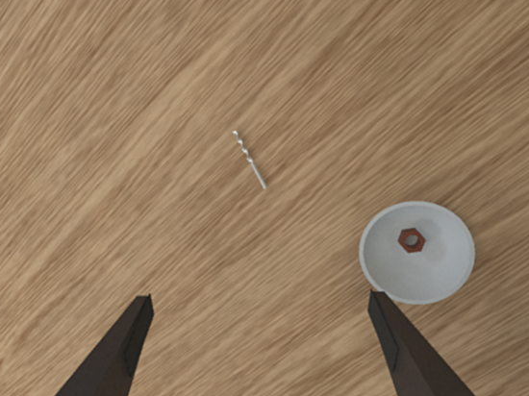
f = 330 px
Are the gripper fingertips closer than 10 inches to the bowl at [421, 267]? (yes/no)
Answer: yes
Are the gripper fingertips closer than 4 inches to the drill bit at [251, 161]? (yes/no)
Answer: no
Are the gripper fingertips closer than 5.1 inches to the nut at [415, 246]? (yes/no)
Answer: no
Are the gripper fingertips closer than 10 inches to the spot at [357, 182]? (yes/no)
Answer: yes
